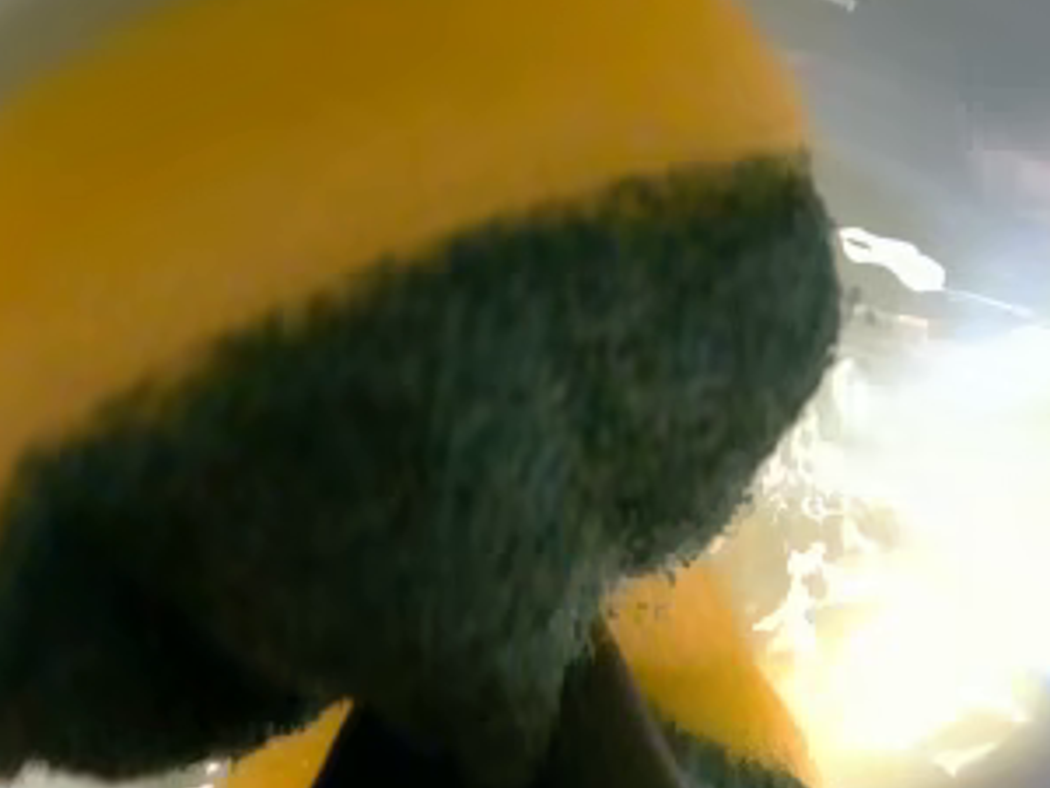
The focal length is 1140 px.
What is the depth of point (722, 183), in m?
0.074
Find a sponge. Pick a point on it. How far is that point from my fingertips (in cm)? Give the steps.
Where the fingertips would meet: pixel (500, 635), depth ≈ 9.5 cm
Sponge: pixel (495, 330), depth ≈ 6.6 cm
Forward = object depth − fingertip depth = 6.6 − 9.5 = -2.9 cm
Right of the fingertips ≈ 0.0 cm
Down from the fingertips ≈ -2.8 cm
Total distance = √(forward² + right² + down²) = √((-2.9)² + 0.0² + (-2.8)²) = 4.0 cm
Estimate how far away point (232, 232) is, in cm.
6.9
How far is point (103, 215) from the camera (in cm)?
7.1
